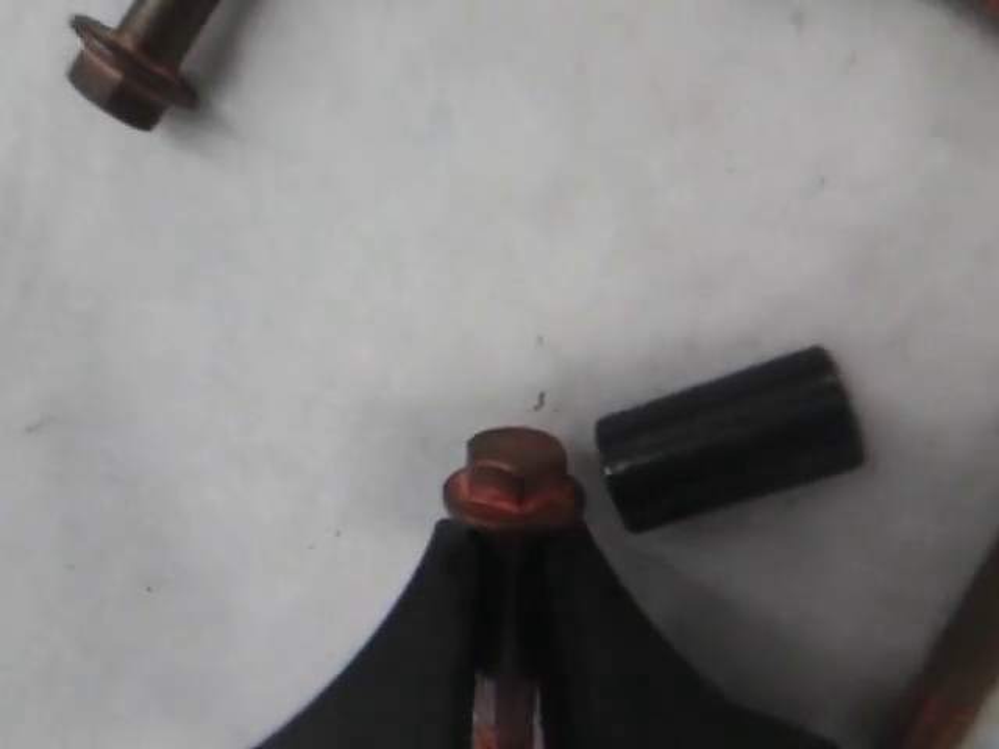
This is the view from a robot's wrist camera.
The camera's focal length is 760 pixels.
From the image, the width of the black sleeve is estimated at 1.7 cm.
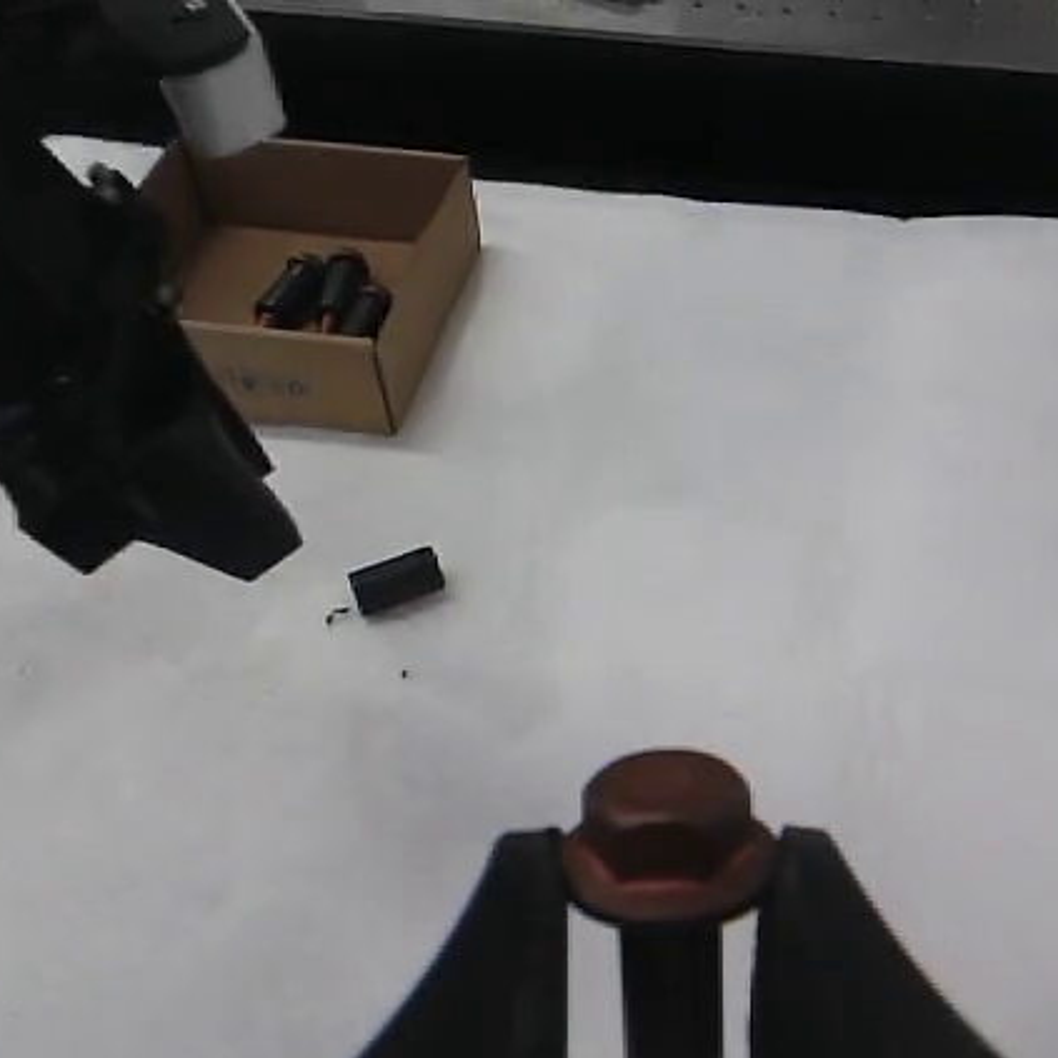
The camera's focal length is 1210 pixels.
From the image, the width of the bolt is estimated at 1.8 cm.
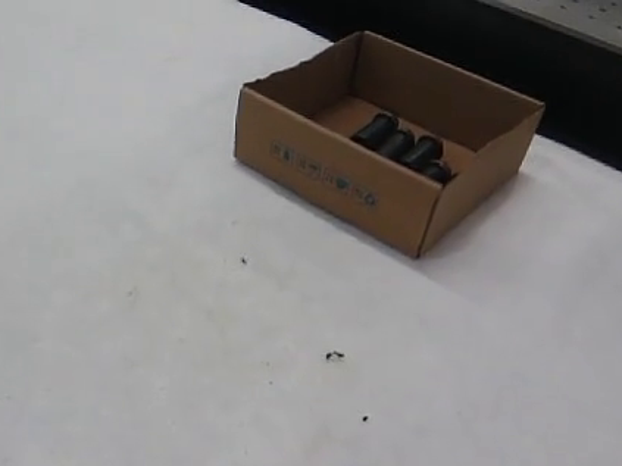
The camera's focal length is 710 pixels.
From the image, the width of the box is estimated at 18.7 cm.
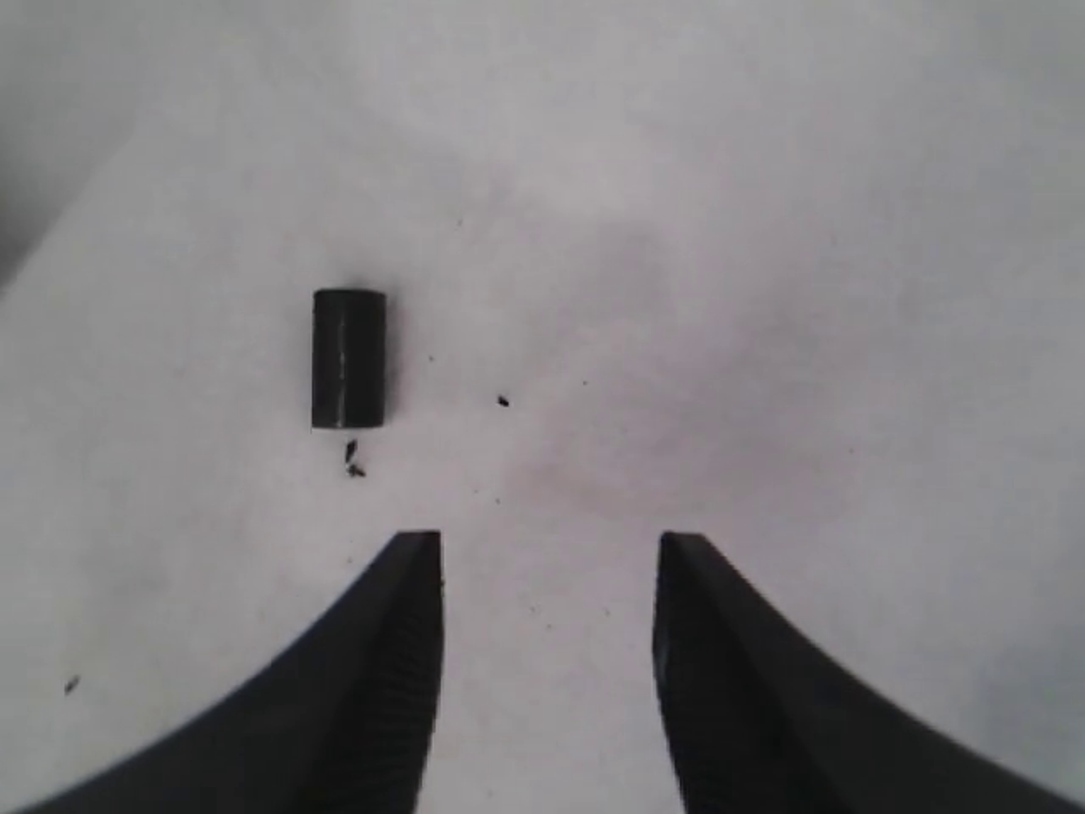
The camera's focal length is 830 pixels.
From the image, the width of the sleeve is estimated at 2.0 cm.
